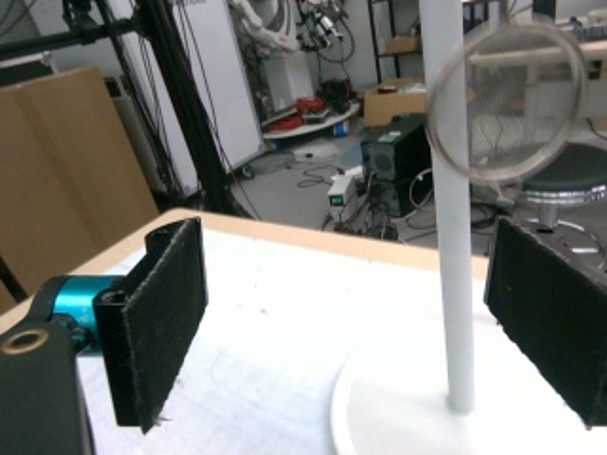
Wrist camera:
point (604, 27) or point (12, 126) nearer camera - Point (604, 27)
point (406, 72) camera depth - 290 cm
distance from camera to point (264, 33) - 262 cm
